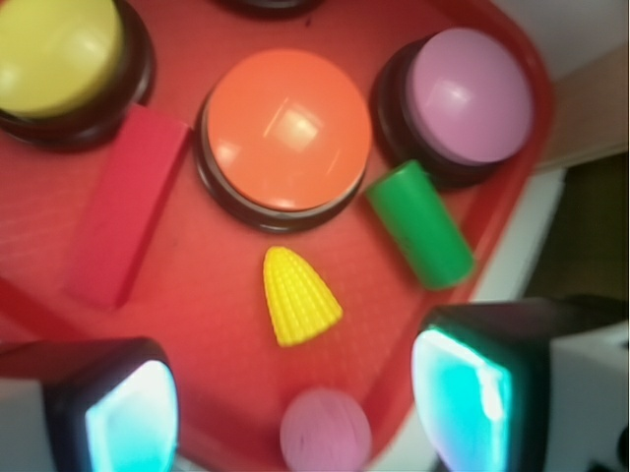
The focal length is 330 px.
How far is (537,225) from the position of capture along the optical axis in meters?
0.205

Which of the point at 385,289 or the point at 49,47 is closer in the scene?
the point at 49,47

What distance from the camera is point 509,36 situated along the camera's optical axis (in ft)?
0.605

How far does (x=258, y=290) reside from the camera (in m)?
0.167

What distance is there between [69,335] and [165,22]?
0.543 ft

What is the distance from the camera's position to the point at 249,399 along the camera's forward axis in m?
0.163

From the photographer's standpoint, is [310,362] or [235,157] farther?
[310,362]

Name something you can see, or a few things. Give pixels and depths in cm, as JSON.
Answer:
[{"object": "yellow corn cob", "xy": [297, 296], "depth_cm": 14.4}, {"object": "orange button", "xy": [287, 131], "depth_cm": 13.7}, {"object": "pink ball", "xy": [325, 431], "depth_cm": 13.5}]

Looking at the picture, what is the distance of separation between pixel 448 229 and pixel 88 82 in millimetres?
172

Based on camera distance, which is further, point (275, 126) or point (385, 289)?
point (385, 289)

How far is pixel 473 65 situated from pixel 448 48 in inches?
0.61

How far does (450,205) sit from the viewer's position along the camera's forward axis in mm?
190

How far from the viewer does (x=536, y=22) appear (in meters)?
0.173

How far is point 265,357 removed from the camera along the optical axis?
16.6 centimetres

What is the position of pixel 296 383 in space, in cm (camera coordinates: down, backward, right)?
(7.5, -16.8, -0.1)

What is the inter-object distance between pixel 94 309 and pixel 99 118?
89 mm

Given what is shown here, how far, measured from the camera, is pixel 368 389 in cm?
17.6

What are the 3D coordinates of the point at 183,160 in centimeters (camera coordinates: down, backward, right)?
(-4.0, -16.1, -5.8)
